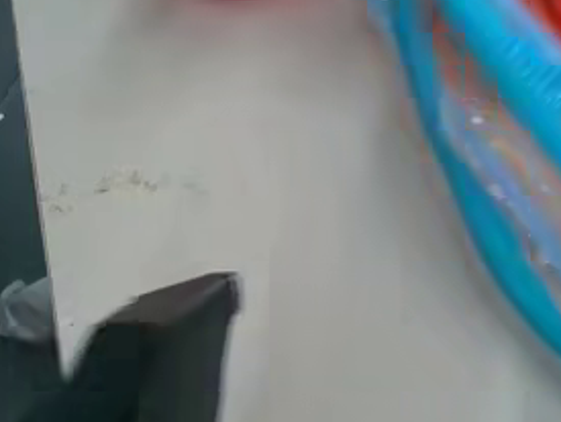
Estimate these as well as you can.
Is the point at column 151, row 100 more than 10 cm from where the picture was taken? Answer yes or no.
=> Yes.
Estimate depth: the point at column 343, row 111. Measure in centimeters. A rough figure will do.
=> ~27 cm.
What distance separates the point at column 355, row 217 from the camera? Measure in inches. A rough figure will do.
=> ~10 in.
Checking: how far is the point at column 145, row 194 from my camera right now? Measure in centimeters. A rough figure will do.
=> ~27 cm.
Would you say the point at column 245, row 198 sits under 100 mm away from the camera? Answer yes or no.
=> No.
